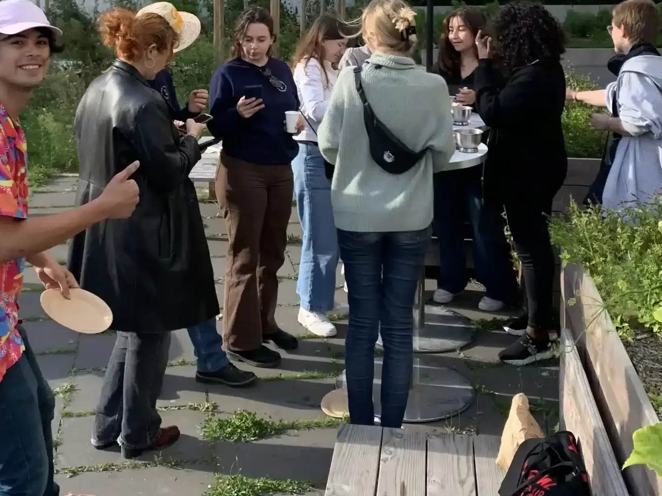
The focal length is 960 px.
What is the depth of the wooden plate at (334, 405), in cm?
409.4
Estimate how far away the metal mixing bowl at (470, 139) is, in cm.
414.8
